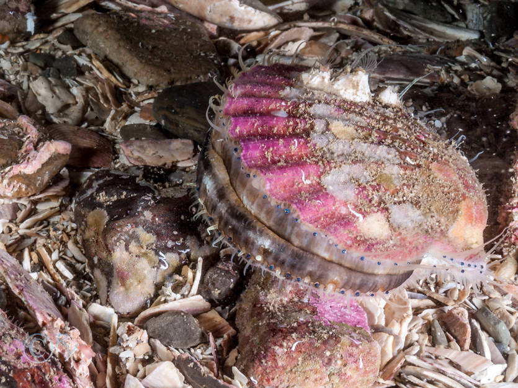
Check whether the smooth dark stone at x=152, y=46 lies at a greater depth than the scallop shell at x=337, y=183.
yes

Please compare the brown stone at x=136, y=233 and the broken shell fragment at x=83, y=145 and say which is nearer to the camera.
the brown stone

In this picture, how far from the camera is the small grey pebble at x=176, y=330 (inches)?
9.0 in

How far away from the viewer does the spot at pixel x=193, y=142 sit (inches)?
11.6 in

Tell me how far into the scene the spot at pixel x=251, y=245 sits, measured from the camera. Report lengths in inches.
8.8 in

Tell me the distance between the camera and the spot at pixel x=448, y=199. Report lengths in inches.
8.6 in

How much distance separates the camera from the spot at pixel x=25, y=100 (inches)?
12.2 in

